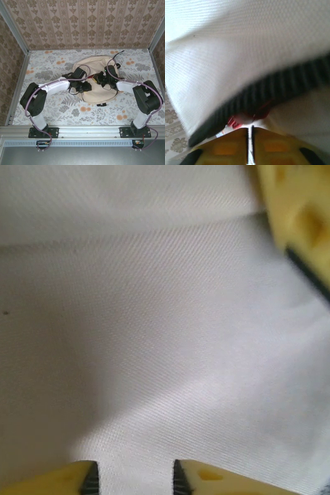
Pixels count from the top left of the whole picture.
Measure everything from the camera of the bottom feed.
<question>What's the gripper-frame vertical offset between the gripper's line and the bag at <112, 321>? Use cm. Digits only. Use signs: + is down.</question>
<answer>-4.0</answer>
<question>In gripper-forward terms, how far away is the bag at <112, 321> from the tips? Use cm. Digits only.</question>
<answer>1.7</answer>
<question>State the lateral offset of the bag at <112, 321> with respect to the gripper tips. Use cm. Digits only. Use signs: + is right.</question>
<answer>-0.7</answer>
